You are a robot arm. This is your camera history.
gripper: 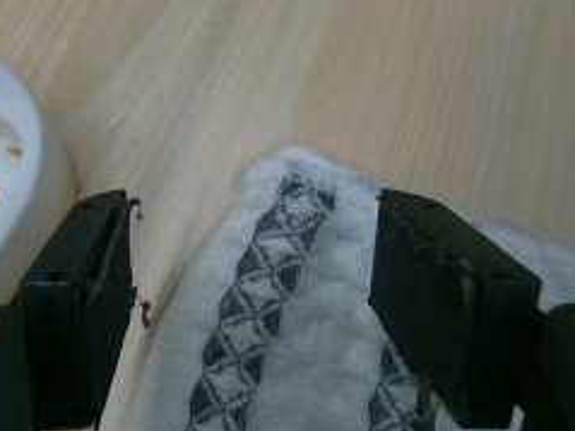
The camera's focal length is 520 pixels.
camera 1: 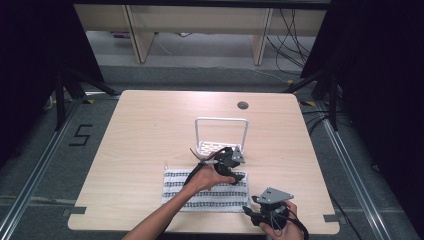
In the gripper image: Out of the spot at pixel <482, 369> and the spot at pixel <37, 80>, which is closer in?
the spot at pixel <482, 369>
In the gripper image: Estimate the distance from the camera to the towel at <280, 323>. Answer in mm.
121mm
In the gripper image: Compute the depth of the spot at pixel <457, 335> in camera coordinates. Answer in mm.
73mm
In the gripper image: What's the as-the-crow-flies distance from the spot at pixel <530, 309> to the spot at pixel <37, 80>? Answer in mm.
134mm
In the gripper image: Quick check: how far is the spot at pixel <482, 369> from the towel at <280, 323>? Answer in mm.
56mm
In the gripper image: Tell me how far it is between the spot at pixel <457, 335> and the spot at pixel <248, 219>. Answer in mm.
66mm
